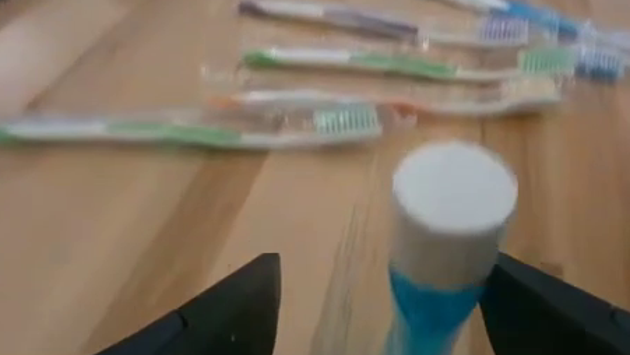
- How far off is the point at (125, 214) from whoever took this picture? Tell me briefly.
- Maybe 7.4 inches.
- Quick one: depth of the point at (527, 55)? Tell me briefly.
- Around 10.2 inches.
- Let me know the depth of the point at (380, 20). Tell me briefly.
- Looks like 11.5 inches.
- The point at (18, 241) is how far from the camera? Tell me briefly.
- It's roughly 7.1 inches from the lens.
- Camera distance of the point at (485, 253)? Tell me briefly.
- About 3.2 inches from the camera.
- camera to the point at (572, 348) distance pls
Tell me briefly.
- About 2.7 inches from the camera.
